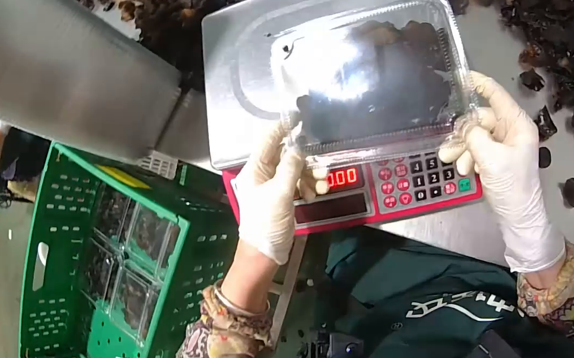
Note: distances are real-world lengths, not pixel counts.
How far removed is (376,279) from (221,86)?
32.5cm

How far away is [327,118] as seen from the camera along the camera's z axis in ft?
0.969

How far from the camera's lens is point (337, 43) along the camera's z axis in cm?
27.2

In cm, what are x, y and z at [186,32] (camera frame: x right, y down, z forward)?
(-16.7, -24.3, 49.6)

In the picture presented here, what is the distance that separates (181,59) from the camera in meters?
0.520

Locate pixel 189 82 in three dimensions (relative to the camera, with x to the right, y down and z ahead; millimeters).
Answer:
(-163, -161, 523)

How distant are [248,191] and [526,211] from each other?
22.9 cm

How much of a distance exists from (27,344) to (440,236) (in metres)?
0.926

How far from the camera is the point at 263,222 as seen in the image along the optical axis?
278mm

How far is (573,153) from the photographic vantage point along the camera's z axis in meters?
0.331

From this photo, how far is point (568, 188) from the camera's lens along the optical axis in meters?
0.316

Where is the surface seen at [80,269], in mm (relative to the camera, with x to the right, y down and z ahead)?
(-505, 234, 686)

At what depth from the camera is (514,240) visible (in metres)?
0.214

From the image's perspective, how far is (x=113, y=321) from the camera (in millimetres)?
692

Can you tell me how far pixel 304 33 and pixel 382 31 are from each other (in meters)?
0.070

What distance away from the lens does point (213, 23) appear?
0.399 m
